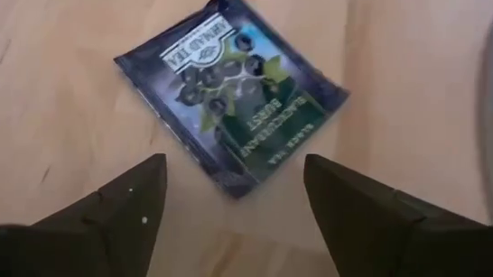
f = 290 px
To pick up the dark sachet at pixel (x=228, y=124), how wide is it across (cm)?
7.4 centimetres.
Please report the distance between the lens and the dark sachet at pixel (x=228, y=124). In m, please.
0.117 metres.
